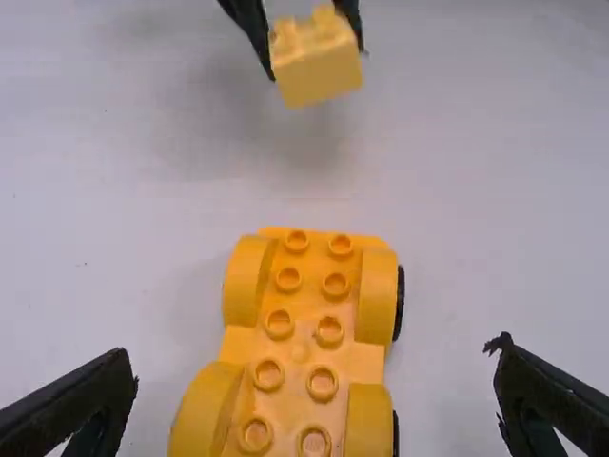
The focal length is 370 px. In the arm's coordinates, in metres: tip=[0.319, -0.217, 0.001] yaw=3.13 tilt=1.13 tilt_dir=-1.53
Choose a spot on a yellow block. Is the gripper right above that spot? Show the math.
Yellow block: at (316, 64)
Going straight down, the gripper lands at: (320, 383)
Error right in the image ~ 0.004 m
Error up in the image ~ 0.103 m
Image right, in the arm's axes = (cos(yaw), sin(yaw)) = (cos(3.13), sin(3.13)) = (-1.000, 0.012)
Image up, in the arm's axes = (-sin(yaw), cos(yaw)) = (-0.012, -1.000)
Move = error right * image right + error up * image up = 0.004 * (-1.000, 0.012) + 0.103 * (-0.012, -1.000) = (-0.005, -0.103) m
New position = tip + move = (0.319, -0.217) + (-0.005, -0.103) = (0.314, -0.320) m
Length of the move = sqrt((-0.005)**2 + (-0.103)**2) = 0.103 m
Lined up (within 0.02 m)? 0.103 >= 0.02, so no
